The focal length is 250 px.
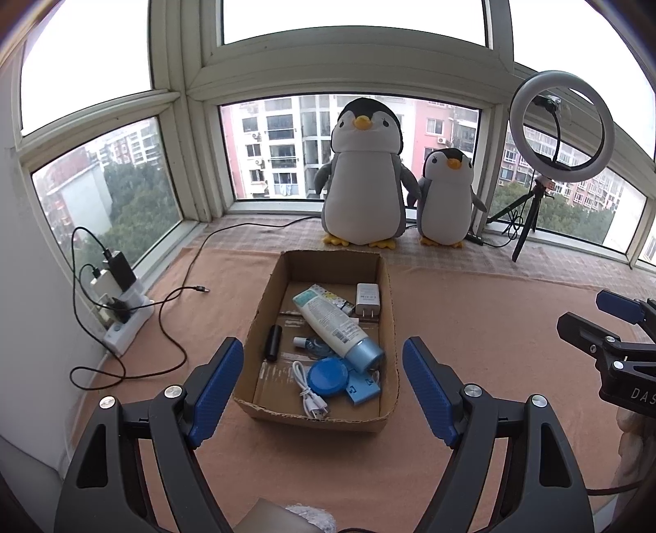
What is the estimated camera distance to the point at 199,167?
22.15 inches

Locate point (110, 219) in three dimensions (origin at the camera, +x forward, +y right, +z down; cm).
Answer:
(38.2, -44.3, -11.3)

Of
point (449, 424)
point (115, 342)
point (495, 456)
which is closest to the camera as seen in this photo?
point (449, 424)

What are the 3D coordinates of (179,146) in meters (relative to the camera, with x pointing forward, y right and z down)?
(0.498, -0.356, -0.314)

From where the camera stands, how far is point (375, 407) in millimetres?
265

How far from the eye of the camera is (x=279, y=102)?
1.623ft

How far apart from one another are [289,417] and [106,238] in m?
0.494

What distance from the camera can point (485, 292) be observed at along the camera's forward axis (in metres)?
0.406

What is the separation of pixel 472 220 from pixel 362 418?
0.542m

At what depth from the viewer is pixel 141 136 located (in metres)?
0.406

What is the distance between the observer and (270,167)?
61.6 centimetres

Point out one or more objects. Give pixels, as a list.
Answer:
- white wall (25, 287)
- bay window (280, 147)

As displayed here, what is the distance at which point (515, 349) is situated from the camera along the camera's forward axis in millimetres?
306

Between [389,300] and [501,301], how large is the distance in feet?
0.823

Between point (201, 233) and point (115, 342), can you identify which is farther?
point (201, 233)

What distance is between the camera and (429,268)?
0.465 meters

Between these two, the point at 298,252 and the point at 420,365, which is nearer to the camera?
the point at 420,365

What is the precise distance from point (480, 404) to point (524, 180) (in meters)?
0.693
